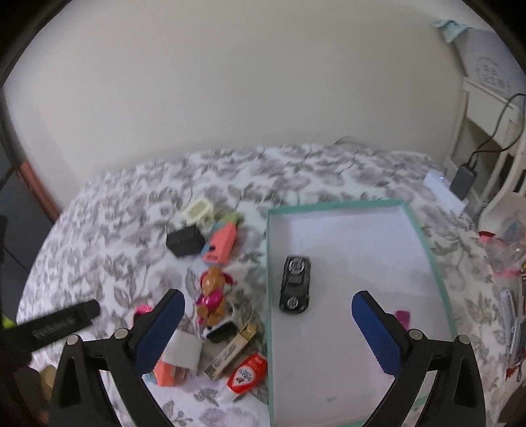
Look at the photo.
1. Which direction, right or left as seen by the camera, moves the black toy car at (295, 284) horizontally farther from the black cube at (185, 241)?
Right
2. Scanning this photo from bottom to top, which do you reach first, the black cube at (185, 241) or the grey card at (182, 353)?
The grey card
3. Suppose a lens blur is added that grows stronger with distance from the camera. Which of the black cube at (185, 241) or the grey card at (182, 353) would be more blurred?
The black cube
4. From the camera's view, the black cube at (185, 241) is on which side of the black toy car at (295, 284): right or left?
Left
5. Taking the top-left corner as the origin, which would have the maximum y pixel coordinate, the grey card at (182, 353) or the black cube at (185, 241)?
The grey card
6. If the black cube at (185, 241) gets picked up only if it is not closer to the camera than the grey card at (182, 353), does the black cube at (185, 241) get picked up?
Yes
